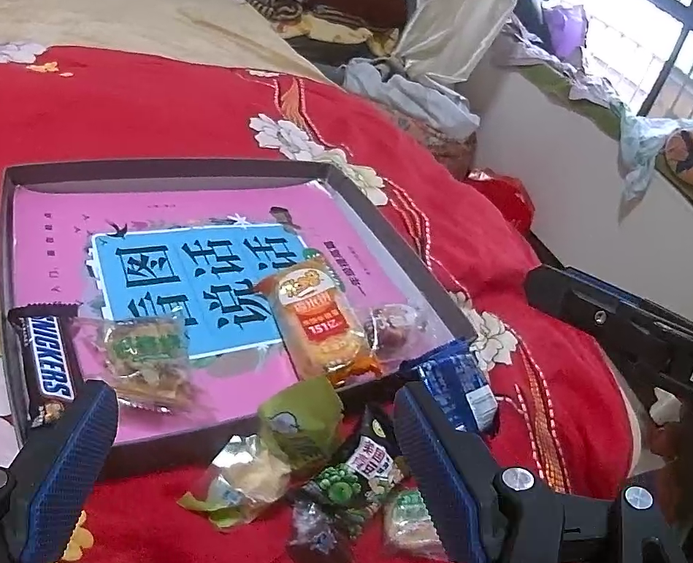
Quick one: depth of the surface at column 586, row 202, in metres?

Roughly 1.551 metres.

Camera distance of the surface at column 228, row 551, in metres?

Maybe 0.180 metres.

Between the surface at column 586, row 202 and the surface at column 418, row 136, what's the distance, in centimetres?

About 70.7 centimetres apart.

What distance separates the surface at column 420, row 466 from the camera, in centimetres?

Roughly 10.0 centimetres.

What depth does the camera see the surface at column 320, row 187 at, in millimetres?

Somewhere near 428 millimetres.

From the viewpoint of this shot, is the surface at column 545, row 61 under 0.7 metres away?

No

